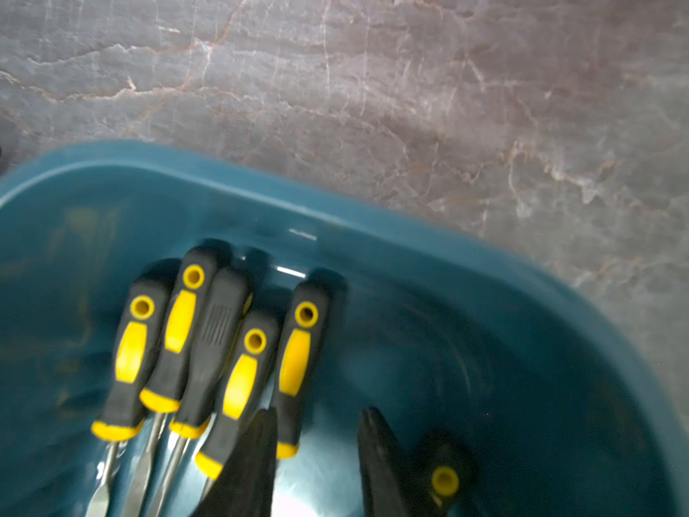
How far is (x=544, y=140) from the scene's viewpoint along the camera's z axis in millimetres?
127

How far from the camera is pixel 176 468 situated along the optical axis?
113 mm

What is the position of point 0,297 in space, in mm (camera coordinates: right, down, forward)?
(-91, 10, 68)

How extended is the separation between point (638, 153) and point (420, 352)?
0.374 ft

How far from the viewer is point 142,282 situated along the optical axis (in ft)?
0.338

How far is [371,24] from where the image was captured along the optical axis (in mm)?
131

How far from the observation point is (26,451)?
0.281 feet

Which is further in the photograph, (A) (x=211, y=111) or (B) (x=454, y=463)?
(A) (x=211, y=111)

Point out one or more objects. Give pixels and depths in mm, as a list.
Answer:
- lone file (444,481): 98 mm
- screwdriver (203,345): 103 mm

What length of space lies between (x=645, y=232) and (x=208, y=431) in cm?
18.6

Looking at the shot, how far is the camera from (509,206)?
0.410 feet

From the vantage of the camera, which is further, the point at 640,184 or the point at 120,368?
the point at 640,184

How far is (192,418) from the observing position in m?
0.102

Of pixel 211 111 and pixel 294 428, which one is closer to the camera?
pixel 294 428

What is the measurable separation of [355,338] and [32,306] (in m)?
0.104

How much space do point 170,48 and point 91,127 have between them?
5.2 centimetres

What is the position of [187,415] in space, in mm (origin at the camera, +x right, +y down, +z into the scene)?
(-59, 54, 102)

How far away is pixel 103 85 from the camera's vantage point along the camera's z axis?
129 millimetres
